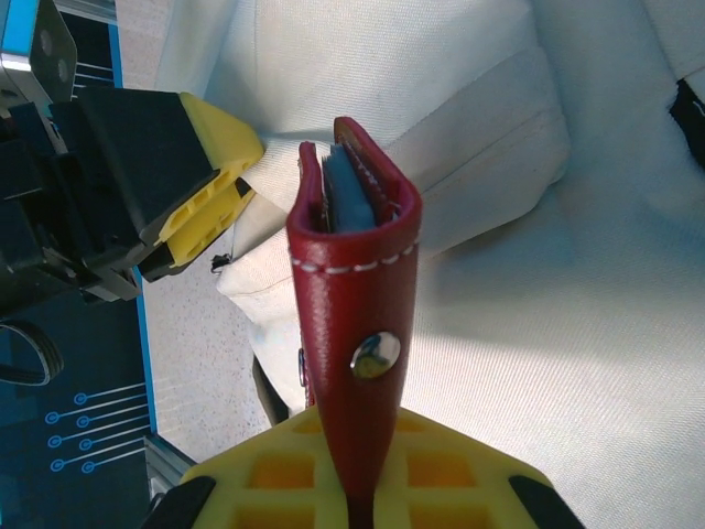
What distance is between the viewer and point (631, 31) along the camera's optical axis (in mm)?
122

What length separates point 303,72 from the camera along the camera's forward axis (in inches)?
7.25

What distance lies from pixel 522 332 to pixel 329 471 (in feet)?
0.348

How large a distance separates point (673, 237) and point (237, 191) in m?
0.181

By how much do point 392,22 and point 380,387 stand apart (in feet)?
0.478

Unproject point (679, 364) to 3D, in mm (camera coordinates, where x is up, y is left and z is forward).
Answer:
(-29, -99, 130)

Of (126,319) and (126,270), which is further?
(126,319)

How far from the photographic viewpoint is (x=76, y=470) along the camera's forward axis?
0.667 meters

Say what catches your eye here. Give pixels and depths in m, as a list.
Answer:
- pencil case (353, 320): 0.052 m
- backpack (518, 299): 0.151 m

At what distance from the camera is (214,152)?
0.551 ft

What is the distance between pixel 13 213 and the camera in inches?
5.25

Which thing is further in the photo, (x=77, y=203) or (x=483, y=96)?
(x=77, y=203)

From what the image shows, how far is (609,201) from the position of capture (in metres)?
0.135

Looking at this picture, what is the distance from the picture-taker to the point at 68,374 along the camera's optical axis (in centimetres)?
66.9

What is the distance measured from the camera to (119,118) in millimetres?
156

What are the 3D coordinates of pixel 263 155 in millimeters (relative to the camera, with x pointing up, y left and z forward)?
(50, 40, 191)

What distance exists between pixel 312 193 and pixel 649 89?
0.380ft

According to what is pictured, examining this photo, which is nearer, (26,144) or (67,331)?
(26,144)
